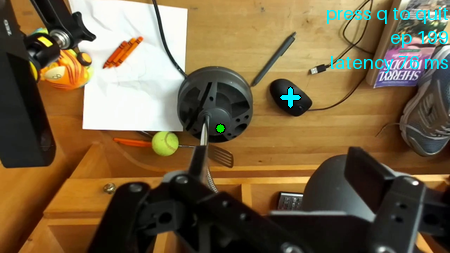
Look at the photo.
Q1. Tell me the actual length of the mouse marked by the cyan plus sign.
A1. about 4.1 inches

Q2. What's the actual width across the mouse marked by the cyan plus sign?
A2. about 2.3 inches

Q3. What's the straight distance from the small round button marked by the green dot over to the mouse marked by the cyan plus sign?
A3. about 6.7 inches

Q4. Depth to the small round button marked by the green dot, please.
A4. about 21.0 inches

